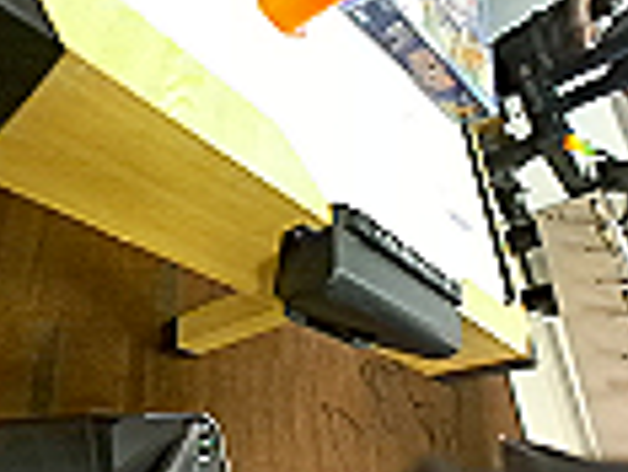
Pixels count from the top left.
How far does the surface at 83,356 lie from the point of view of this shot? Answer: 991 millimeters.
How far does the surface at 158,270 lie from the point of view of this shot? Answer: 1225 millimeters.
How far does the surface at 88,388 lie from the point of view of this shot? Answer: 978 millimeters.
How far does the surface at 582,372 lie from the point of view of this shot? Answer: 1863 millimeters.
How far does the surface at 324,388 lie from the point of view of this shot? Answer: 1624 millimeters.
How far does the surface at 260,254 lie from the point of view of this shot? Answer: 422 millimeters.
